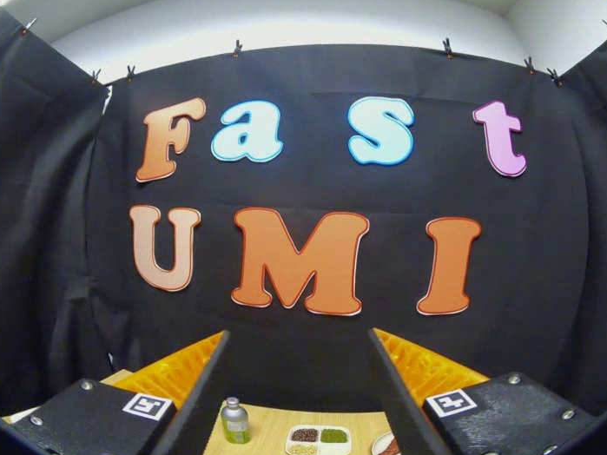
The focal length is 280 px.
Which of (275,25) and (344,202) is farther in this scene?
(275,25)

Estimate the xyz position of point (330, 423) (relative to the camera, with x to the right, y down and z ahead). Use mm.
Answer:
(76, 632, 615)

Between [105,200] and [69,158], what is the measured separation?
10.77 inches

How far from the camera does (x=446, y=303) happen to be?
666mm

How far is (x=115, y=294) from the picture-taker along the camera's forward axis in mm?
920

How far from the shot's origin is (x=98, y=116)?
94.3 centimetres

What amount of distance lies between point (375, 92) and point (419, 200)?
1.285 ft

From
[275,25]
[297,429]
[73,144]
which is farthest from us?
[275,25]

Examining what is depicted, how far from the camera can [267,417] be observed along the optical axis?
638 millimetres

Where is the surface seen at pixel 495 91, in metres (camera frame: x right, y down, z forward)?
(0.629, -0.500, 0.668)

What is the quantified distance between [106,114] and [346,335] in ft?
4.512

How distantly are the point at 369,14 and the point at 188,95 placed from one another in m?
0.910

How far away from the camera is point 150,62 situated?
1031mm

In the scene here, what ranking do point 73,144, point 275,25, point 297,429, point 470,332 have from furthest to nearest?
1. point 275,25
2. point 73,144
3. point 470,332
4. point 297,429

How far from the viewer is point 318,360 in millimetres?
722

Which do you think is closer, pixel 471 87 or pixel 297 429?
pixel 297 429

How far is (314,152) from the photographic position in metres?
0.760

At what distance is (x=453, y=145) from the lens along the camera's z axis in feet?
2.261

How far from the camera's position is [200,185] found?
0.828 m

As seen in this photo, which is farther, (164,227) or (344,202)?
(164,227)

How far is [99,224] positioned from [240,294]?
2.229 ft

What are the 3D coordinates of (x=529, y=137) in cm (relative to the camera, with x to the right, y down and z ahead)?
(71.0, -31.4, 64.1)

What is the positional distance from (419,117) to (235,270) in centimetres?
73.0
